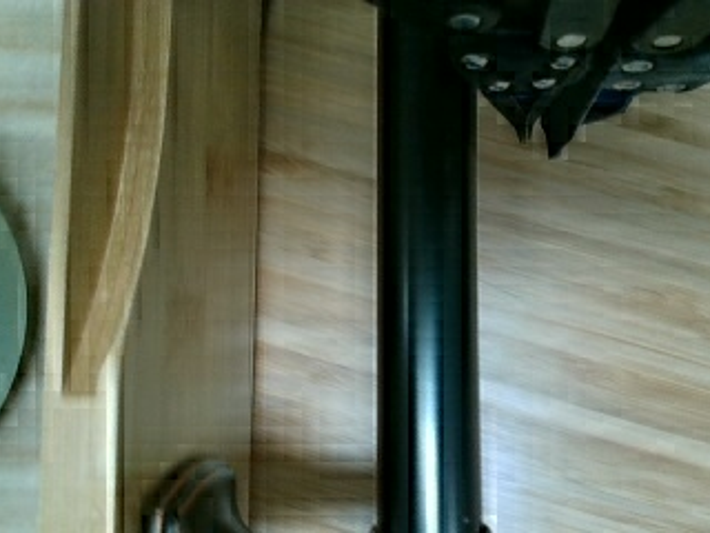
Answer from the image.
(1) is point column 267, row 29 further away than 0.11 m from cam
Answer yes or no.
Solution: Yes
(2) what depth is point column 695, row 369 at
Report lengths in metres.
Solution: I'd estimate 0.20 m.
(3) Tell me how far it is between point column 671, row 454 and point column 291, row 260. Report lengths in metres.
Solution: Best guess: 0.13 m.
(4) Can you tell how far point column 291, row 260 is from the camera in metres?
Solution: About 0.22 m.
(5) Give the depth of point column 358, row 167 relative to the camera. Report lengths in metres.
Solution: About 0.22 m from the camera.
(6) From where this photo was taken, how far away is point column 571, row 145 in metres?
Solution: About 0.21 m.
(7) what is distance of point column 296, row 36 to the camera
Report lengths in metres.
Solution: 0.22 m or so.
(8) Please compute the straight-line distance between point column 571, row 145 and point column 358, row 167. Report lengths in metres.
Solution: Around 0.07 m.
